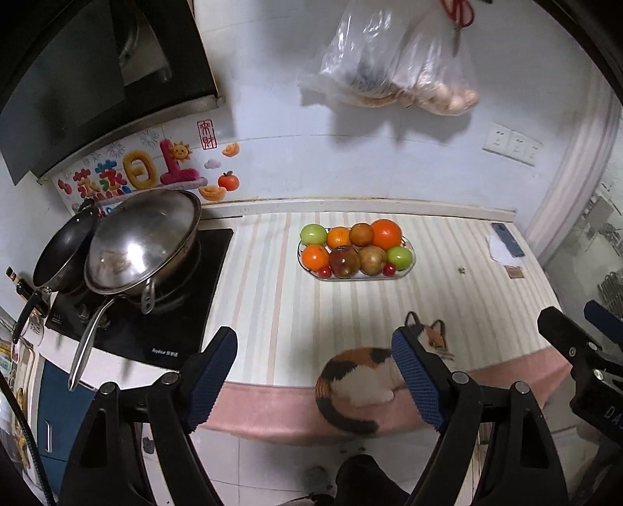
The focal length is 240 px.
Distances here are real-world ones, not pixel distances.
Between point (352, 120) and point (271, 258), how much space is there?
1.240ft

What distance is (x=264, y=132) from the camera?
1.610 ft

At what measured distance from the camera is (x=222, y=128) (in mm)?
471

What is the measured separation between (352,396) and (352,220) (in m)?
0.451

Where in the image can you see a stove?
(183, 310)

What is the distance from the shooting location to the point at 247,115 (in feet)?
1.484

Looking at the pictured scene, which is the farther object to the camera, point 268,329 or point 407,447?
point 407,447

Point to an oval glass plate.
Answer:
(408,245)

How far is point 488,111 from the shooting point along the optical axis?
1.290 feet

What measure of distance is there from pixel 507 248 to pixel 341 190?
563 millimetres

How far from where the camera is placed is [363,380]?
37.8 cm

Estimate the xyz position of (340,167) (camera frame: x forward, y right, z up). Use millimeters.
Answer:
(571, 66, 248)

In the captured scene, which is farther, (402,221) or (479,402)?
(402,221)

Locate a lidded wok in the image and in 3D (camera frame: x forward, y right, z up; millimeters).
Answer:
[142, 241], at (364, -322, 44)

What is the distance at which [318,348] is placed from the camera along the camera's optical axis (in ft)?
1.379

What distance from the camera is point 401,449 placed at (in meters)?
0.819

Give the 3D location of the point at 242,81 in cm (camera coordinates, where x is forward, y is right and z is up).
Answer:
(38.3, -15.3, 39.3)

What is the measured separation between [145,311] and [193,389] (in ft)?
0.869

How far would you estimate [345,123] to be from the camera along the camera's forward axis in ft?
1.565

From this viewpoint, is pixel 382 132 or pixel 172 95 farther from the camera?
pixel 382 132

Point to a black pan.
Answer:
(64, 253)
